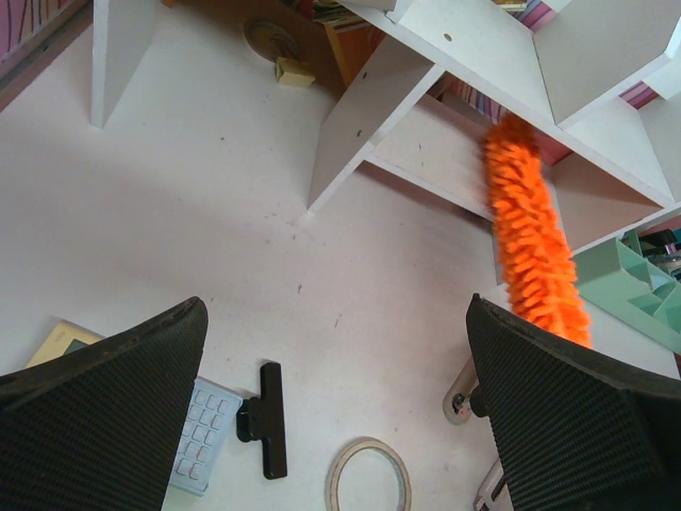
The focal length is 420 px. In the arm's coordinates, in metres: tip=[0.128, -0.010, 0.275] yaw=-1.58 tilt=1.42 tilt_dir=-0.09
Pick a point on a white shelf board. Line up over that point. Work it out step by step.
White shelf board: pixel (431, 149)
Going straight down, the gripper lands at: (185, 413)
Error right in the picture ≈ 0.198 m
Error up in the picture ≈ 0.285 m
Picture right, in the arm's axes = (cos(yaw), sin(yaw)) = (cos(-1.58), sin(-1.58)) = (-0.009, -1.000)
Picture up, in the arm's axes = (-sin(yaw), cos(yaw)) = (1.000, -0.009)
Move = error right * picture right + error up * picture up = 0.198 * (-0.009, -1.000) + 0.285 * (1.000, -0.009) = (0.283, -0.201) m
Target = tip + move = (0.128, -0.010) + (0.283, -0.201) = (0.411, -0.211) m
Distance to move = sqrt(0.283^2 + (-0.201)^2) = 0.347 m
Lined up already (within 0.02 m)? 0.347 >= 0.02, so no
